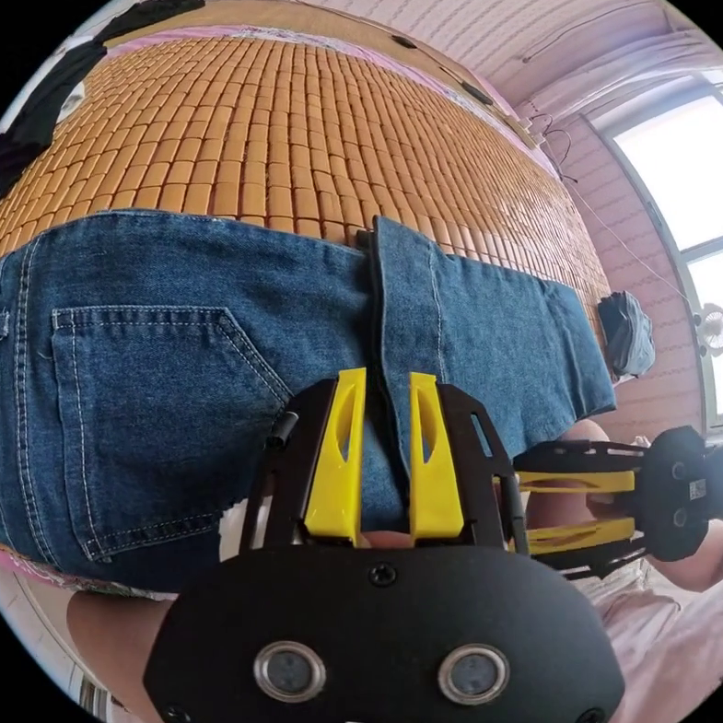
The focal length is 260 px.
Prompt: Point to a dark garment.
Response: x=627, y=334

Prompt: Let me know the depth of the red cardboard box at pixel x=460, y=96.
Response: I can't answer that: there isn't a red cardboard box in the photo.

Prompt: What distance separates the spot at pixel x=461, y=222 from the spot at pixel x=312, y=532?
Response: 40.0 centimeters

Prompt: distance from camera to the spot at pixel x=601, y=256?
Response: 110.4 centimeters

